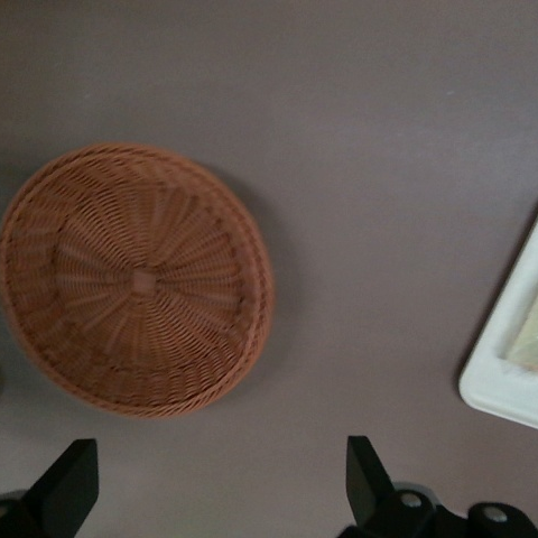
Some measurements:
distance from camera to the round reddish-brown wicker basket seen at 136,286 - 48.7 cm
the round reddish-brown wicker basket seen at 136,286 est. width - 29.1 cm
